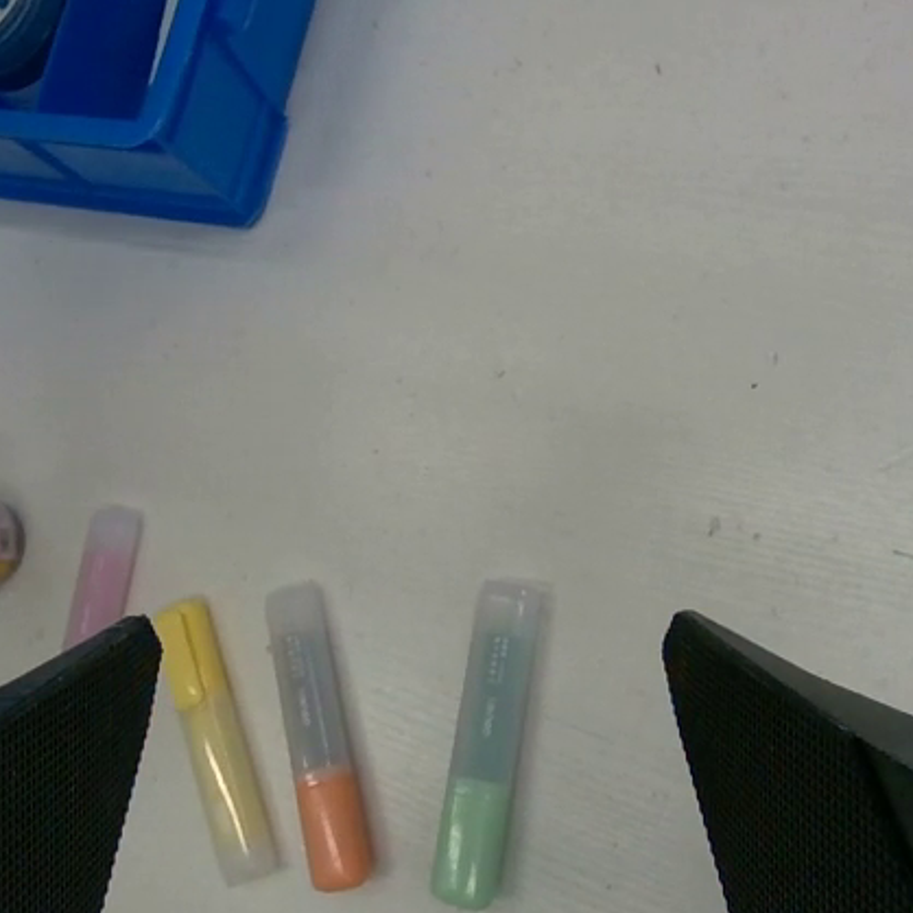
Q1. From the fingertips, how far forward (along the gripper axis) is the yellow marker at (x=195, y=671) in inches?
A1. 3.8 inches

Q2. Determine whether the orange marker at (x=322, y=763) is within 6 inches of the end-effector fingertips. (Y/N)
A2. N

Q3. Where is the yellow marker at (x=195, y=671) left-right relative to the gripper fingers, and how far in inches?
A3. 3.6 inches to the left

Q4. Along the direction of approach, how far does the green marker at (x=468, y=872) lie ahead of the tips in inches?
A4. 0.7 inches

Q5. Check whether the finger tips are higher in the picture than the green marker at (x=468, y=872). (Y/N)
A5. Y

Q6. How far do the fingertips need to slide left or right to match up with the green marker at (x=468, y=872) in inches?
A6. 0.7 inches to the right

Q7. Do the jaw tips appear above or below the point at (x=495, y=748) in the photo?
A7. above

